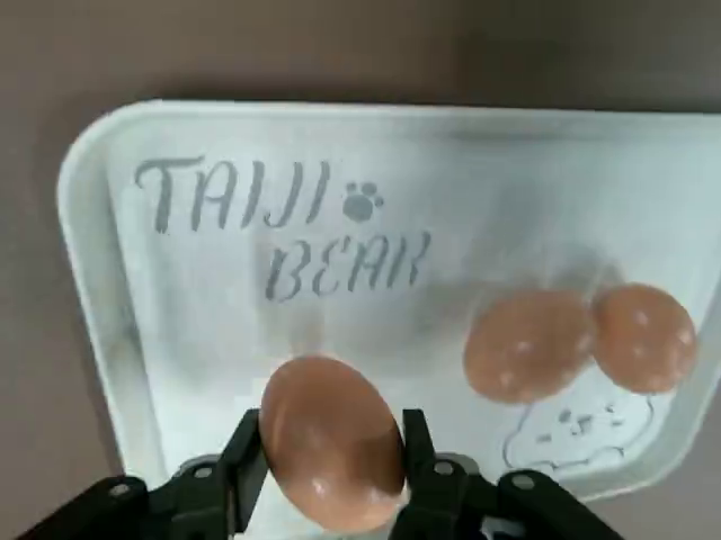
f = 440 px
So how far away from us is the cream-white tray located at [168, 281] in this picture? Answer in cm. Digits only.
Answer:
15.6
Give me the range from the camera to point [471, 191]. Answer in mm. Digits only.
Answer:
174
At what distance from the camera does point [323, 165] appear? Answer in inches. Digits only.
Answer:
6.1
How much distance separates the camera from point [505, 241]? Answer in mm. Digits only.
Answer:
188
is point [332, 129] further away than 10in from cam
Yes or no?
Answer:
No.
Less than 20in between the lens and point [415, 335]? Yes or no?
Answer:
Yes.
